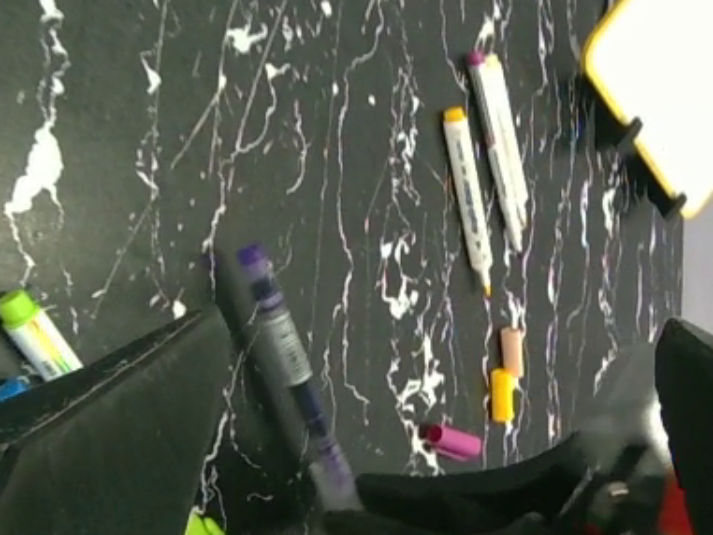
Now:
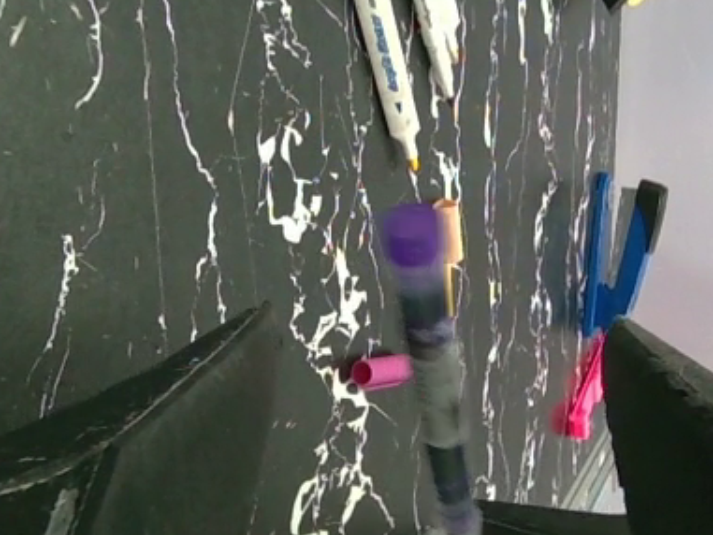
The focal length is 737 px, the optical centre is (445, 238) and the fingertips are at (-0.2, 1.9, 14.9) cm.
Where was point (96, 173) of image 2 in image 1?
[290, 232]
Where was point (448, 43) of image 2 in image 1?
[518, 212]
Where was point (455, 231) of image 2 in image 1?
[518, 354]
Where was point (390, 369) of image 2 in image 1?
[459, 441]
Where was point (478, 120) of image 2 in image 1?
[543, 278]
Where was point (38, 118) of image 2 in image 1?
[268, 193]
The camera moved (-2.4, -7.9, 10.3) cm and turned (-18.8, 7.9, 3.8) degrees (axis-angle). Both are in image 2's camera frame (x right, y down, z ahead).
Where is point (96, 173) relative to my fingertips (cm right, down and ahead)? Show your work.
Same point in image 1: (290, 232)
Lens distortion: small
Corrected for the turn = (290, 232) rotated by (18.8, -7.9, -3.8) degrees = (158, -10)
Shift in y = -10 - 173 = -183 px
Pixels from centre = -10 - 238 = -248 px
Depth = (focal length · move down - pixels from centre · move ahead) / shift = (737 · (-7.9) - (-248) · 10.3) / (-183) = (-5822.3 - (-2554.4)) / (-183) = -3267.9 / (-183) = 17.9 cm
Right of the camera = (x - centre x) · depth / focal length = (96 - 445) · 17.9 / 737 = -8.5 cm
Down from the camera = (y - centre y) · depth / focal length = (173 - 238) · 17.9 / 737 = -1.6 cm
Offset = (right, down, depth) - fingertips = (-8.5, -1.6, 17.9) - (-0.2, 1.9, 14.9) = (-8.3, -3.5, 3.0) cm
Between the fingers? no
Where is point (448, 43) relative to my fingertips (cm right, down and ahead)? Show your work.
Same point in image 1: (518, 212)
Lens distortion: small
Corrected for the turn = (518, 212) rotated by (18.8, -7.9, -3.8) degrees = (406, -44)
Shift in y = -44 - 43 = -87 px
Pixels from centre = -44 - 238 = -282 px
Depth = (focal length · move down - pixels from centre · move ahead) / shift = (737 · (-7.9) - (-282) · 10.3) / (-87) = (-5822.3 - (-2904.6)) / (-87) = -2917.7 / (-87) = 33.5 cm
Right of the camera = (x - centre x) · depth / focal length = (448 - 445) · 33.5 / 737 = 0.1 cm
Down from the camera = (y - centre y) · depth / focal length = (43 - 238) · 33.5 / 737 = -8.9 cm
Offset = (right, down, depth) - fingertips = (0.1, -8.9, 33.5) - (-0.2, 1.9, 14.9) = (0.3, -10.8, 18.6) cm
Between the fingers? no
